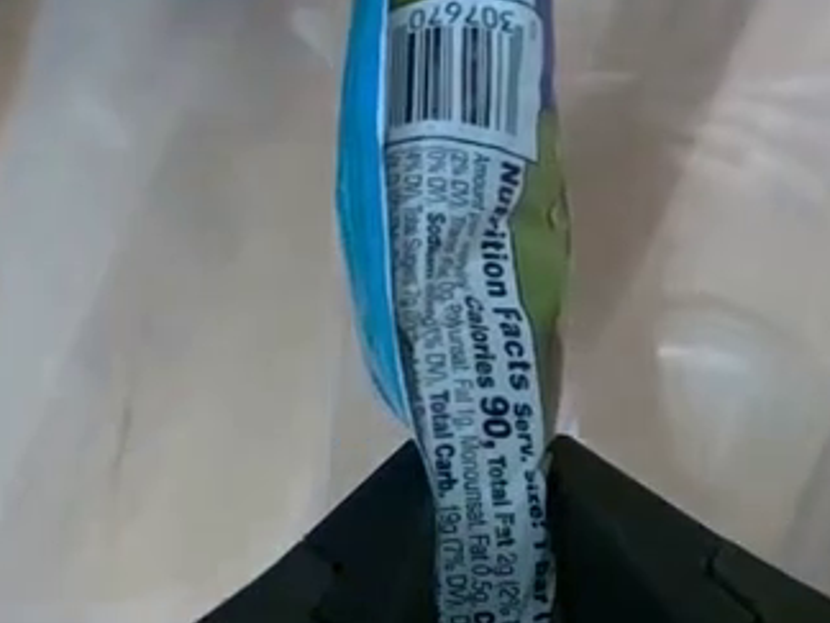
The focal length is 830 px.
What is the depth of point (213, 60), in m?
0.223
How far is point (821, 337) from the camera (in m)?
0.152
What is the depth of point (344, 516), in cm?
8.1
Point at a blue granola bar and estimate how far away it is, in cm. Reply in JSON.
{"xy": [452, 173], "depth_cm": 8.9}
